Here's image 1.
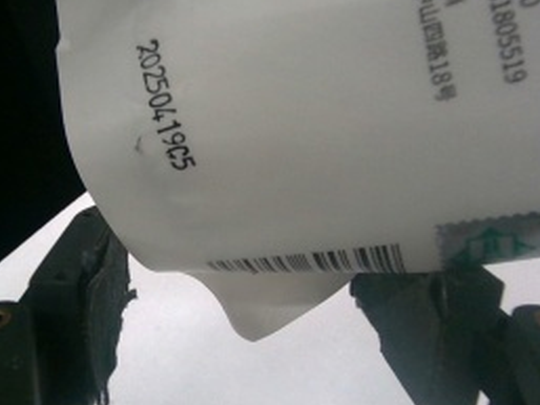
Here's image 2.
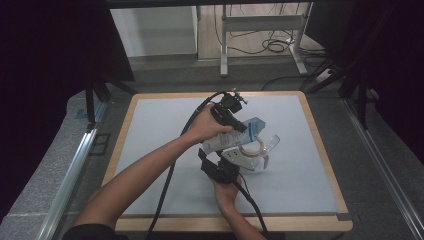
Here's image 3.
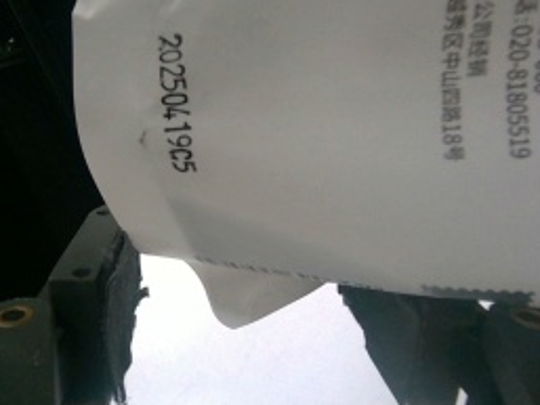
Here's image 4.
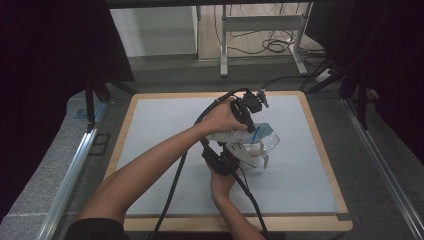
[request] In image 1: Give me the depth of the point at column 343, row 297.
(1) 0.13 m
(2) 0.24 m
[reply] (2) 0.24 m
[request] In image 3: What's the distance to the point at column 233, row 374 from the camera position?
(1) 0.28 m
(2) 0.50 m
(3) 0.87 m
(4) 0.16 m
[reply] (1) 0.28 m
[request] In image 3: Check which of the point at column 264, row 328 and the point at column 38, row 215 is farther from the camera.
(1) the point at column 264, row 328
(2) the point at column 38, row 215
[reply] (2) the point at column 38, row 215
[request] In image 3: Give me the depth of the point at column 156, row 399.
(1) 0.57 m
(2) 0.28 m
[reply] (2) 0.28 m
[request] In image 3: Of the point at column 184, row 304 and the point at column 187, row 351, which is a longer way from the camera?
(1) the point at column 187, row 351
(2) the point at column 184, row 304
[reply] (2) the point at column 184, row 304
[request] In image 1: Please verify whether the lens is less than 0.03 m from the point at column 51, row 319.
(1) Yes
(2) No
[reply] (2) No
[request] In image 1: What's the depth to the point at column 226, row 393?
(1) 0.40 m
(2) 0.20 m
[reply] (2) 0.20 m
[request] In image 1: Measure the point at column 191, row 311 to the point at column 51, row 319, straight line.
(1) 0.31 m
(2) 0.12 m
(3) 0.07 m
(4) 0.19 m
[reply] (4) 0.19 m
